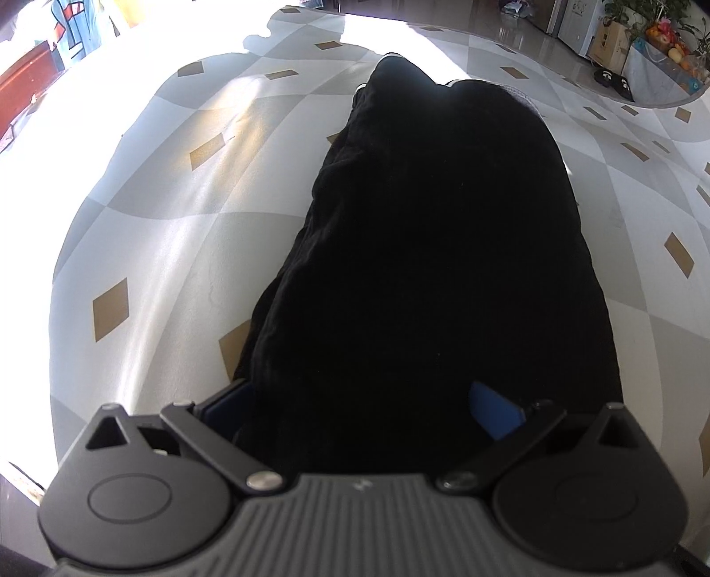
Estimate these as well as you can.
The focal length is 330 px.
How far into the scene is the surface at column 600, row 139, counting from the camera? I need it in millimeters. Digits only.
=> 296
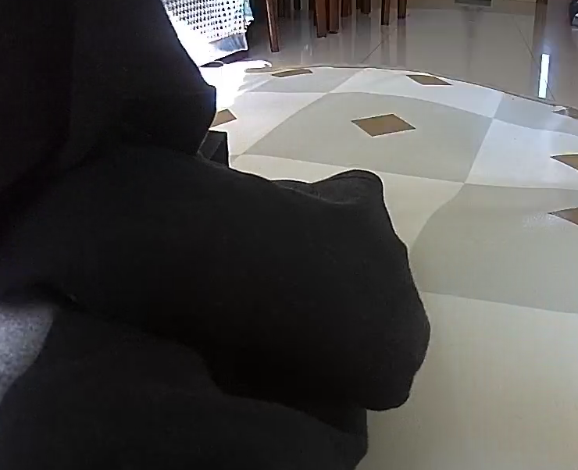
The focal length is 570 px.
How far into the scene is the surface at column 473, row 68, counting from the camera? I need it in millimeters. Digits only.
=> 2138
